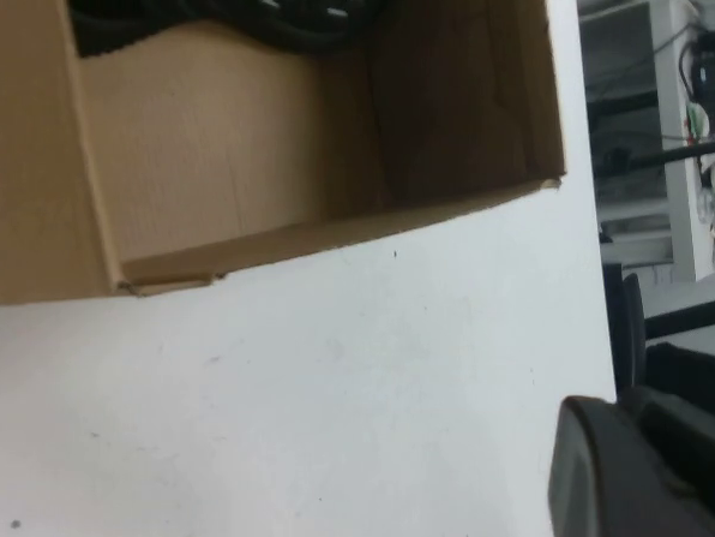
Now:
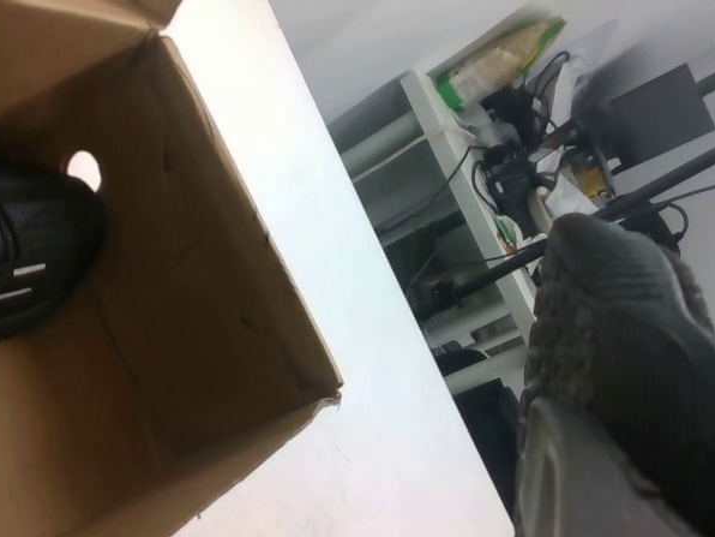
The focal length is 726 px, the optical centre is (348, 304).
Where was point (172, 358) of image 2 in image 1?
[419, 115]
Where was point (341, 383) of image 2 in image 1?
[565, 172]
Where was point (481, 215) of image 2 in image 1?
[676, 97]
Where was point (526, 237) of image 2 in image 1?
[711, 132]
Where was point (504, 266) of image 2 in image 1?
[681, 151]
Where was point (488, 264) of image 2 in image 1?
[665, 146]
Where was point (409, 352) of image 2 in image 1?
[578, 198]
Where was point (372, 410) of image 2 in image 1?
[535, 233]
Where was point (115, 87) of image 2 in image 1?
out of view
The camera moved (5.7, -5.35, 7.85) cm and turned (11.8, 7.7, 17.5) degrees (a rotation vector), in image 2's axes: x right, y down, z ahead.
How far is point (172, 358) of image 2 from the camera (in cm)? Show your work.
Match in image 1: (419, 115)
Lens distortion: small
Corrected for the turn = (419, 115) rotated by (-11.8, -7.7, -17.5) degrees = (286, 269)
Disparity in x = 286 - 172 = 114 px
Pixels from centre = 286 - 348 = -62 px
Depth = (focal length * move right - pixels from centre * move ahead) / disparity = (726 * 5.7 - (-62) * 7.85) / 114 = (4138.2 - (-486.7)) / 114 = 4624.9 / 114 = 40.6 cm
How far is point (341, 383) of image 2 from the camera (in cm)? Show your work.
Match in image 1: (565, 172)
Lens distortion: small
Corrected for the turn = (565, 172) rotated by (-11.8, -7.7, -17.5) degrees = (435, 281)
Disparity in y = 281 - 383 = -102 px
Pixels from centre = 281 - 304 = -23 px
Depth = (focal length * move down - pixels from centre * move ahead) / disparity = (726 * (-5.35) - (-23) * 7.85) / (-102) = (-3884.1 - (-180.55)) / (-102) = -3703.55 / (-102) = 36.3 cm
